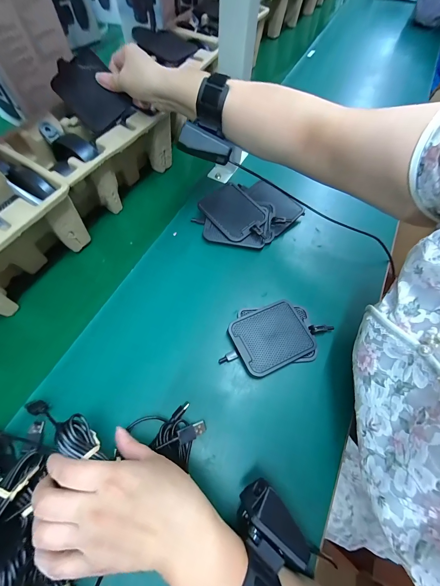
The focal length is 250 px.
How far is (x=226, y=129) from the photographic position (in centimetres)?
33.4

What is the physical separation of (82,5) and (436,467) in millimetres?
1081

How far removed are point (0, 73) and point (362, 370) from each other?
702 millimetres

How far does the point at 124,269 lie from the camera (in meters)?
0.47

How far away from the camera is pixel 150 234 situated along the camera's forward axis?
1.593ft

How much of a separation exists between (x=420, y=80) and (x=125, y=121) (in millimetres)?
852

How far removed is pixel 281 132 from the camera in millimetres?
310

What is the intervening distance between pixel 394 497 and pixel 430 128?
0.29 meters

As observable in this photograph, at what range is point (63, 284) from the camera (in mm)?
419

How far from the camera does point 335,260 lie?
413 millimetres

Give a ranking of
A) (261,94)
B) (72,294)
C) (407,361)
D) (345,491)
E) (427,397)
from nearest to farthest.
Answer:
(427,397) < (407,361) < (261,94) < (345,491) < (72,294)

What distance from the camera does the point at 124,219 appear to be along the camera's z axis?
17.71 inches

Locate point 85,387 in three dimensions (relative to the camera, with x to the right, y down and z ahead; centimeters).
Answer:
(-17.2, 12.2, 32.6)

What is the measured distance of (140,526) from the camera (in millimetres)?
186

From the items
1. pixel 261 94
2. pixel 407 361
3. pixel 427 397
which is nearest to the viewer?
pixel 427 397

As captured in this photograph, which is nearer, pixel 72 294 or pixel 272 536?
pixel 272 536

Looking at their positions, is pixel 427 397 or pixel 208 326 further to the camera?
pixel 208 326

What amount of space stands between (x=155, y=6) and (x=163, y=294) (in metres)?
0.72

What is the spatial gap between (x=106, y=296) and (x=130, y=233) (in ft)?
0.42

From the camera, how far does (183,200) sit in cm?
52.8

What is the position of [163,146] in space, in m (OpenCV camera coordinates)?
(-0.101, -0.261, 0.453)

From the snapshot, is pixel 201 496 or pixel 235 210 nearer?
pixel 201 496

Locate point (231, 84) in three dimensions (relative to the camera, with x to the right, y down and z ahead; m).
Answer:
(0.014, -0.253, 0.307)
